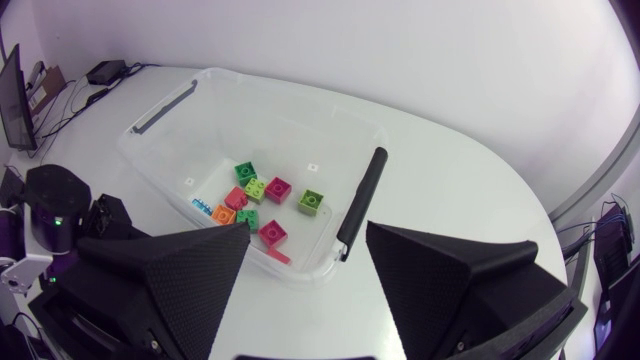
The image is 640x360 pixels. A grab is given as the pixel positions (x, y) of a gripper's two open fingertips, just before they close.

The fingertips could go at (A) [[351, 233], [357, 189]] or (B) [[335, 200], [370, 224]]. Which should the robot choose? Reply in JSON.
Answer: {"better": "B", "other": "too_narrow"}

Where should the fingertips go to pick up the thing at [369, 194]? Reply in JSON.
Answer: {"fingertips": [[324, 212], [364, 251]]}

